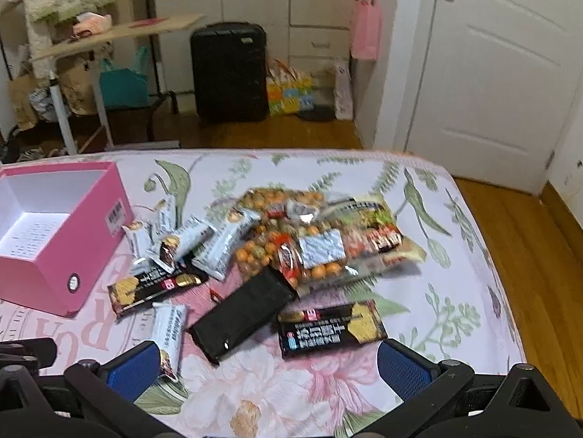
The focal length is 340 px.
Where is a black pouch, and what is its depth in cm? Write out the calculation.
Location: (243, 313)
Edges: (199, 348), (287, 280)
Span in pixels = sqrt((287 - 199)**2 + (348 - 280)**2) = 111 px
Actual span ~ 12.0 cm
Distance = focal length * actual span / span in pixels = 340 * 12.0 / 111 = 36.8 cm
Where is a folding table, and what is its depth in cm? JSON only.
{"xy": [118, 35], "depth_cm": 81.4}
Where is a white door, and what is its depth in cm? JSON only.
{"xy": [500, 65], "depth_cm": 95.0}
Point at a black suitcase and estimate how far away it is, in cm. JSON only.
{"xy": [230, 72], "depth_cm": 146.2}
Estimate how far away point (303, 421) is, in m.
0.31
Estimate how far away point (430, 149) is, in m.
1.32
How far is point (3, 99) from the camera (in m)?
1.35
